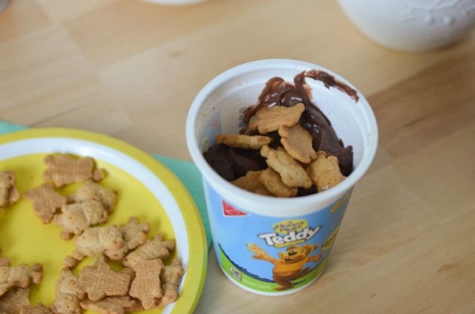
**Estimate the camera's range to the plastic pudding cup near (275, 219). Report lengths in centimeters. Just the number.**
42.6

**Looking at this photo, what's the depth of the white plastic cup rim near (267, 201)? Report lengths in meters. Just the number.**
0.415

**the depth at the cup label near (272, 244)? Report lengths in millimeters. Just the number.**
445

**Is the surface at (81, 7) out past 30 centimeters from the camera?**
yes

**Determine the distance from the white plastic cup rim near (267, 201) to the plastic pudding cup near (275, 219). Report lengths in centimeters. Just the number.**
1.5

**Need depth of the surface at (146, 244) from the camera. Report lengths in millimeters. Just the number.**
501

